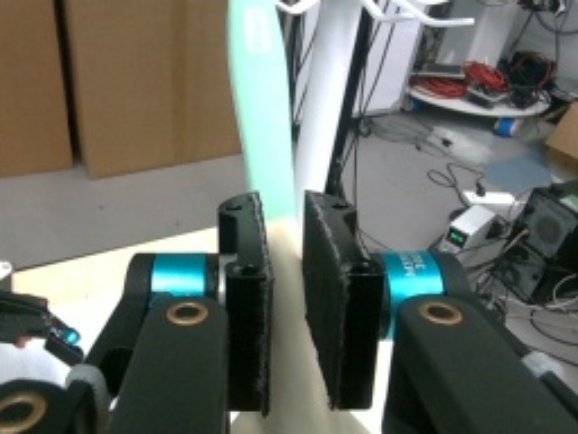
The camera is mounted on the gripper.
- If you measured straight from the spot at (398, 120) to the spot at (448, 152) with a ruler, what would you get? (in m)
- 0.34 metres
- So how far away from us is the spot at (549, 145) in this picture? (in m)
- 2.47 metres
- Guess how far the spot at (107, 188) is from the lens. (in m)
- 1.81 metres
